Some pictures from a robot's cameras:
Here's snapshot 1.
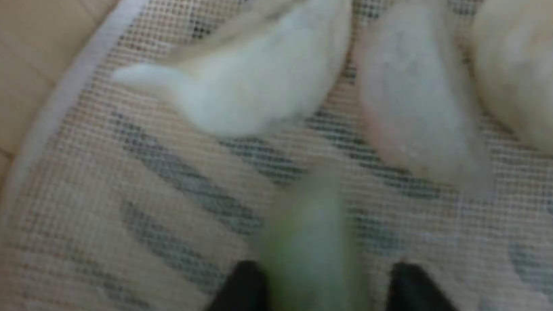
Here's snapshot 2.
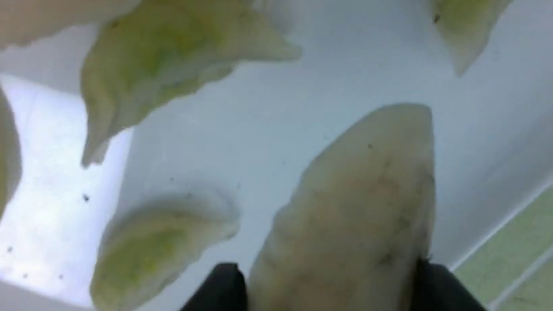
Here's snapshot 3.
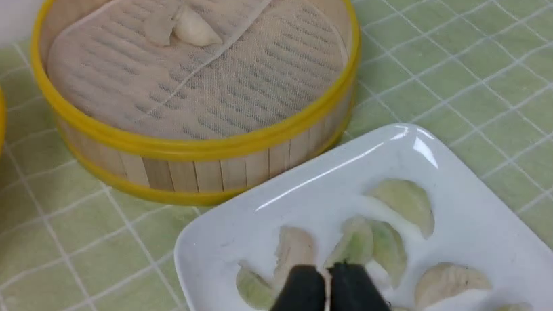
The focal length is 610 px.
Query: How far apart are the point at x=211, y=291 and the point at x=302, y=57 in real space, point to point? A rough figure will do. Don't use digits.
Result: twenty-two centimetres
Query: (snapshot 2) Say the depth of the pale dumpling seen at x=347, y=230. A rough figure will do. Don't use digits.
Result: eleven centimetres
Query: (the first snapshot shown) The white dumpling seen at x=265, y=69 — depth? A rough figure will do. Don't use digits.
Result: twelve centimetres
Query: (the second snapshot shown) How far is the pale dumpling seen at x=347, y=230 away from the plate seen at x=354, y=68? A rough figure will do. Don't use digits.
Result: six centimetres
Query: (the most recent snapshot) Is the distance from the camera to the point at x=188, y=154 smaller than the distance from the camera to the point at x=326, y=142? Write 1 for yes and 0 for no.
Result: 1
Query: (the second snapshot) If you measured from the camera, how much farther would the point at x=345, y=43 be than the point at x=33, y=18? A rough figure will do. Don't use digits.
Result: three centimetres
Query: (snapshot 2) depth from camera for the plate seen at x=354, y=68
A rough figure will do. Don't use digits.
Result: sixteen centimetres
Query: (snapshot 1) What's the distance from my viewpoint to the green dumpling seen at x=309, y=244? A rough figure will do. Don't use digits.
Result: eleven centimetres
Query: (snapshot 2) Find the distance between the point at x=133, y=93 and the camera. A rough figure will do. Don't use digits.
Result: fourteen centimetres
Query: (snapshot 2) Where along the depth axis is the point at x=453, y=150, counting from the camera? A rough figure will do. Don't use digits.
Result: eighteen centimetres
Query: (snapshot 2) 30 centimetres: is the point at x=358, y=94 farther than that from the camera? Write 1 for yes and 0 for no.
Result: 0
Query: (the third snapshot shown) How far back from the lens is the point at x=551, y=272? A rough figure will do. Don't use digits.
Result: forty-three centimetres
